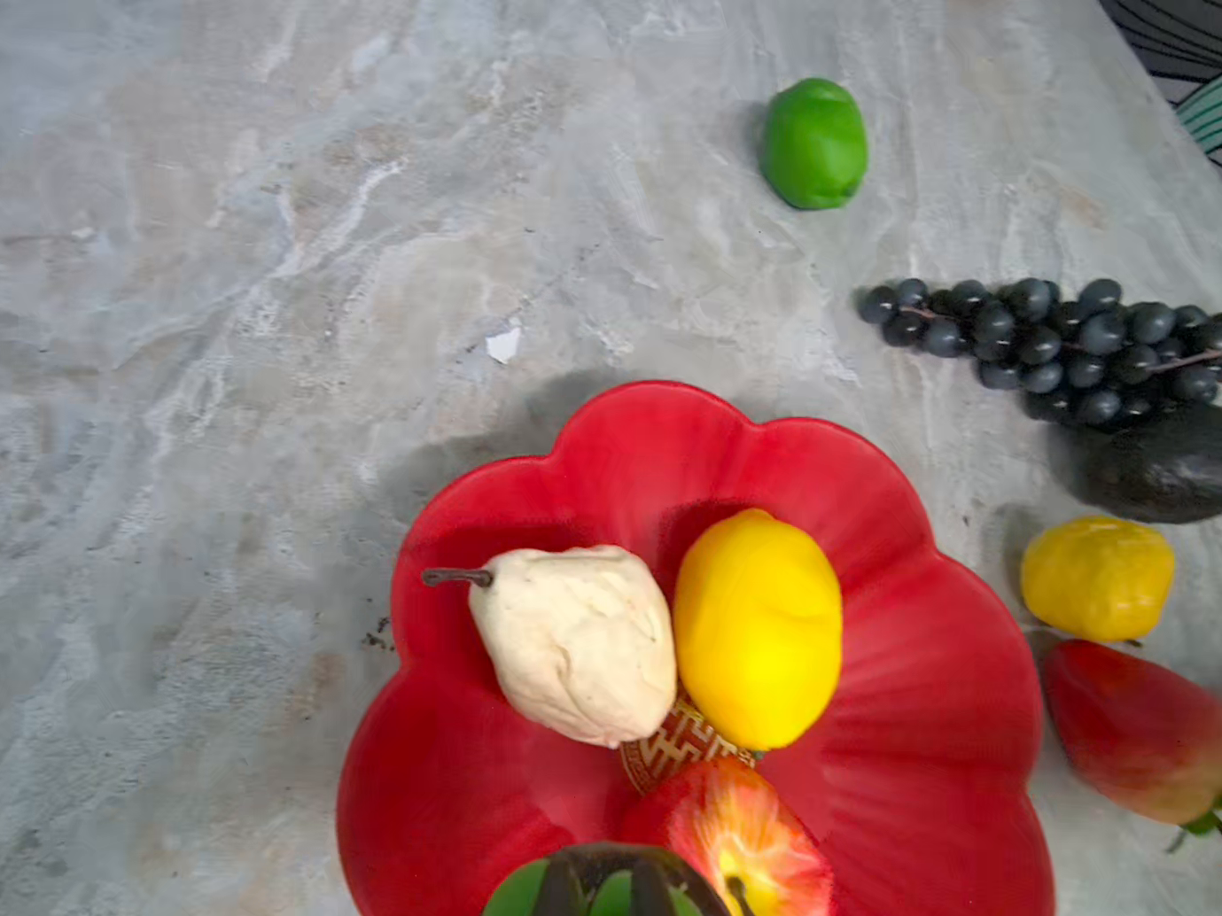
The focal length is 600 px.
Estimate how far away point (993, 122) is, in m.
0.410
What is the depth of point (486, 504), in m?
0.218
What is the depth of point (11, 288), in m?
0.254
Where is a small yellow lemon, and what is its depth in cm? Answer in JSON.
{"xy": [758, 603], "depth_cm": 21.0}
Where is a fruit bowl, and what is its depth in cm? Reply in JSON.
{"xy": [468, 791], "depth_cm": 21.3}
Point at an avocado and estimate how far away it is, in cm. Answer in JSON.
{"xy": [1188, 462], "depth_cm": 28.6}
